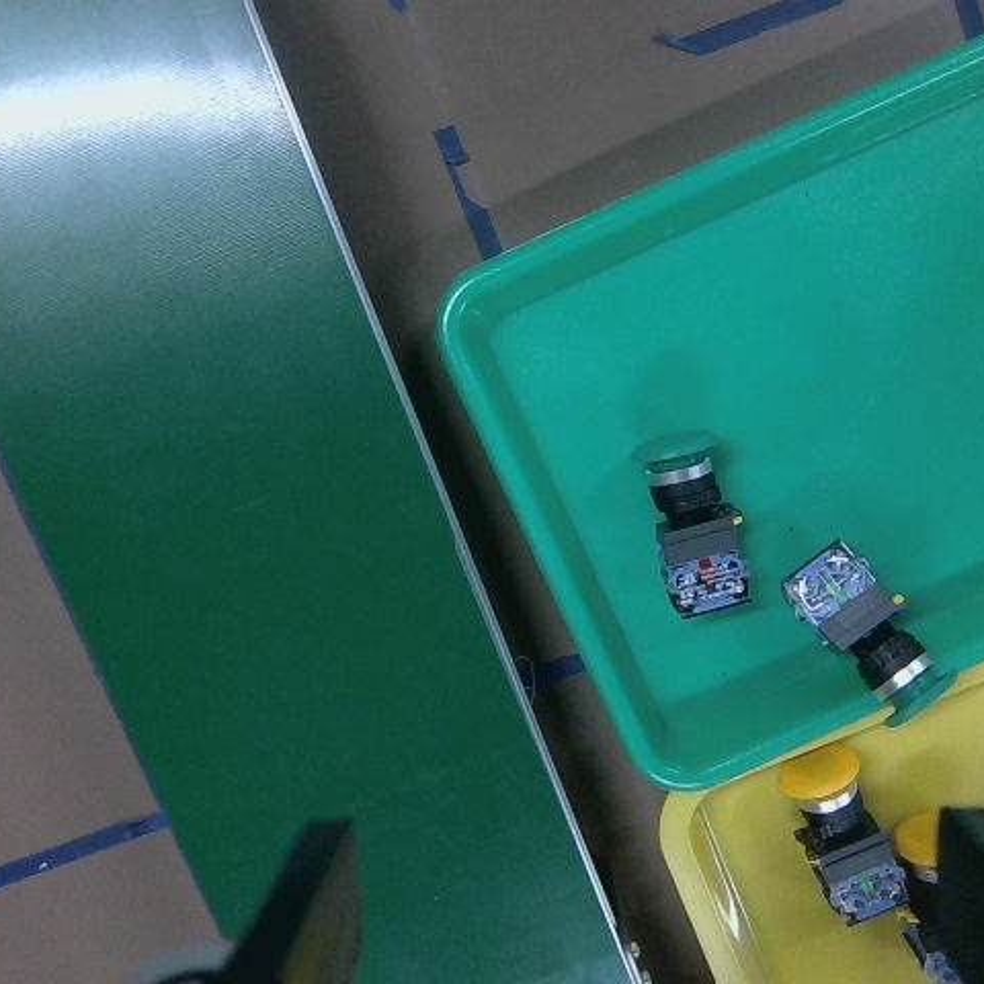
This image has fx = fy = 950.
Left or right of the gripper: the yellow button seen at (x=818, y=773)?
Right
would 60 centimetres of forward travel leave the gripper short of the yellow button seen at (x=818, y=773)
Nope
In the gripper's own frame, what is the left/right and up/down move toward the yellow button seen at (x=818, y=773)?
10.2 centimetres right and 10.2 centimetres down
